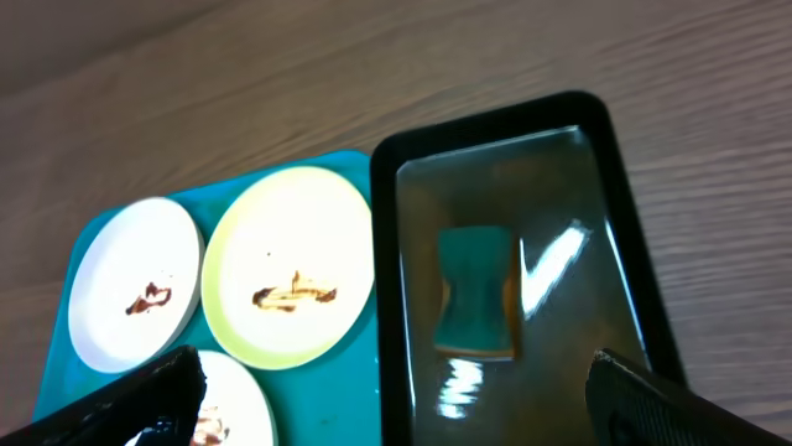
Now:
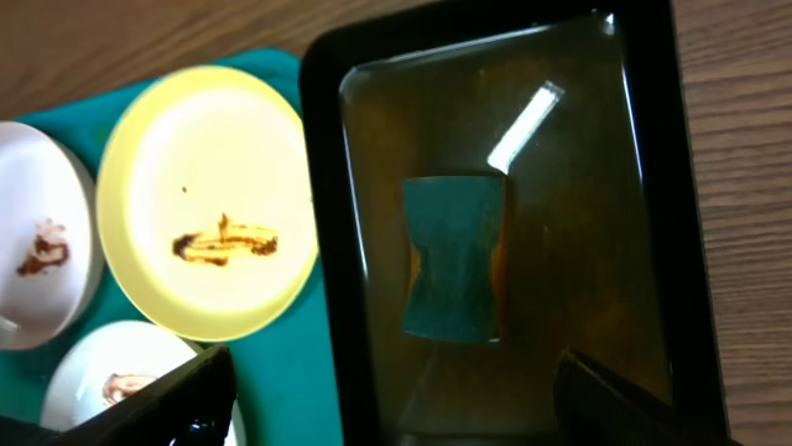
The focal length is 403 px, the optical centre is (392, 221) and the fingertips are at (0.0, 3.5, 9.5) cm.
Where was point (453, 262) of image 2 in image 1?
[474, 289]
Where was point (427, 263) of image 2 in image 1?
[455, 292]
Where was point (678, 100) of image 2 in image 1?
[625, 183]
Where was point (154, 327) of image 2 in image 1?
[227, 357]
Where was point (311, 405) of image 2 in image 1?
[350, 428]
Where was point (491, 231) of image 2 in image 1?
[503, 265]
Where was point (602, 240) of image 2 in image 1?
[587, 279]
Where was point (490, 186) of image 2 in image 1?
[501, 232]
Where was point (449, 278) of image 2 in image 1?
[472, 301]
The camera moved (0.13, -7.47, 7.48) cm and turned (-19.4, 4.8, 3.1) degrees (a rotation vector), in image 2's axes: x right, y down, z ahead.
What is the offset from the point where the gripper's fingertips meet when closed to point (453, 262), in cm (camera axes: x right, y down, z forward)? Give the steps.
Same point in image 1: (474, 289)
Lens distortion: small
Without the rotation = (474, 289) rotated by (19.4, -4.8, -3.1) degrees = (439, 148)
Parallax in y = 148 - 262 = -114 px
Pixels from centre = 148 - 221 = -73 px
Depth = (focal length * move down - pixels from centre * move ahead) / parallax = (403 * (-7.47) - (-73) * 7.48) / (-114) = (-3010.41 - (-546.04)) / (-114) = -2464.37 / (-114) = 21.6 cm
Right of the camera = (x - centre x) * depth / focal length = (453 - 392) * 21.6 / 403 = 3.3 cm
Down from the camera = (y - centre y) * depth / focal length = (262 - 221) * 21.6 / 403 = 2.2 cm
Offset = (right, down, depth) - fingertips = (3.3, 2.2, 21.6) - (0.0, 3.5, 9.5) = (3.3, -1.3, 12.1) cm
Would closing now pinch that exact spot? no
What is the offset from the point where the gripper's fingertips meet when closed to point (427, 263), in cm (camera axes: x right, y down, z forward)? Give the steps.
Same point in image 1: (455, 292)
Lens distortion: small
Without the rotation = (455, 292) rotated by (19.4, -4.8, -3.1) degrees = (420, 152)
Parallax in y = 152 - 263 = -111 px
Pixels from centre = 152 - 221 = -69 px
Depth = (focal length * move down - pixels from centre * move ahead) / parallax = (403 * (-7.47) - (-69) * 7.48) / (-111) = (-3010.41 - (-516.12)) / (-111) = -2494.29 / (-111) = 22.5 cm
Right of the camera = (x - centre x) * depth / focal length = (427 - 392) * 22.5 / 403 = 2.0 cm
Down from the camera = (y - centre y) * depth / focal length = (263 - 221) * 22.5 / 403 = 2.3 cm
Offset = (right, down, depth) - fingertips = (2.0, 2.3, 22.5) - (0.0, 3.5, 9.5) = (2.0, -1.2, 13.0) cm
Would closing now pinch that exact spot? no
